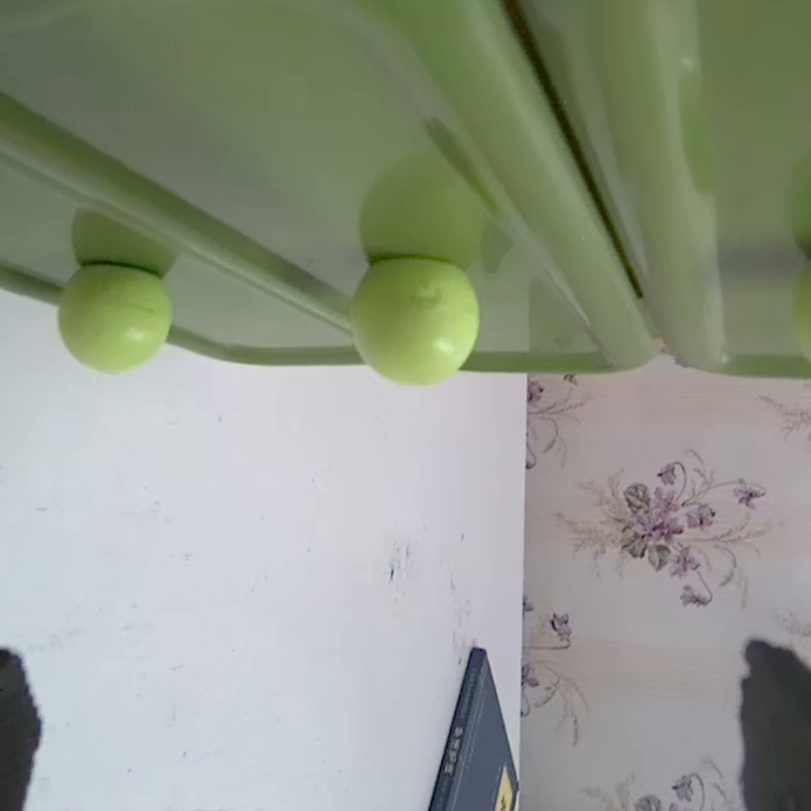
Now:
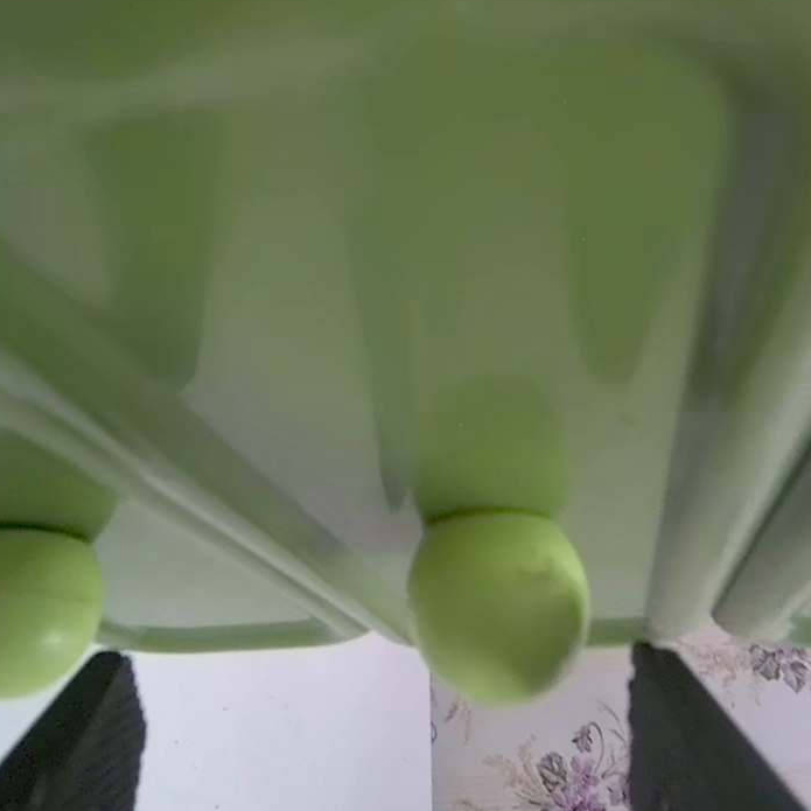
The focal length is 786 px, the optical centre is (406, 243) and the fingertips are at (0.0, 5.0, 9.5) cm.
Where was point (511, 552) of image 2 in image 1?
[411, 284]
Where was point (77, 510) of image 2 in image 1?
[149, 256]
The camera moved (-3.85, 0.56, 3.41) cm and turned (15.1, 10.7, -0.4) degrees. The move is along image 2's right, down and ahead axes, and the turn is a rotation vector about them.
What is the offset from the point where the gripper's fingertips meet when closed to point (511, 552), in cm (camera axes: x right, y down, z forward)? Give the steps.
In image 1: (411, 284)
Lens distortion: small
Corrected for the turn = (411, 284) rotated by (-15.1, -10.7, 0.4) degrees = (257, 502)
Shift in x = 257 − 511 = -254 px
Pixels from centre = 257 − 406 = -149 px
Depth = (focal length × move right − pixels from centre × move ahead) / shift = (786 × (-3.85) − (-149) × 3.41) / (-254) = (-3026.1 − (-508.09)) / (-254) = -2518.01 / (-254) = 9.9 cm
Right of the camera ≈ 1.3 cm
Down from the camera ≈ 3.7 cm
From the fingertips = (right, down, depth) − fingertips = (1.3, 3.7, 9.9) − (0.0, 5.0, 9.5) = (1.3, -1.3, 0.4) cm
Between the fingers? maybe
